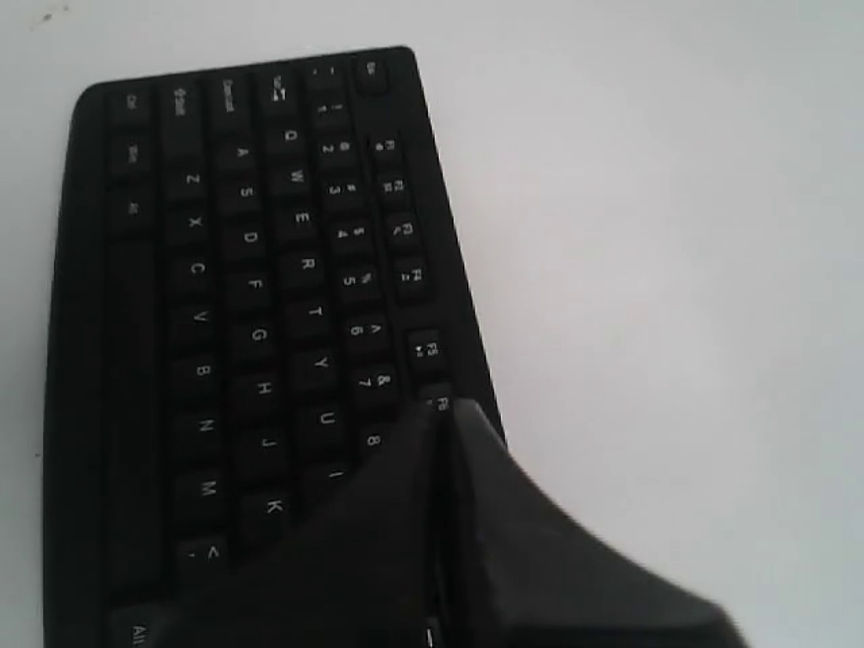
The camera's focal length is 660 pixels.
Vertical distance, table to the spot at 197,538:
2.0 centimeters
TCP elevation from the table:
11.3 centimeters
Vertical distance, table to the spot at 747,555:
0.0 centimeters
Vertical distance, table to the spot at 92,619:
1.7 centimeters
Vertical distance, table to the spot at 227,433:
2.0 centimeters
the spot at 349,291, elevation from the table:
2.1 centimeters
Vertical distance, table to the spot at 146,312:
1.8 centimeters
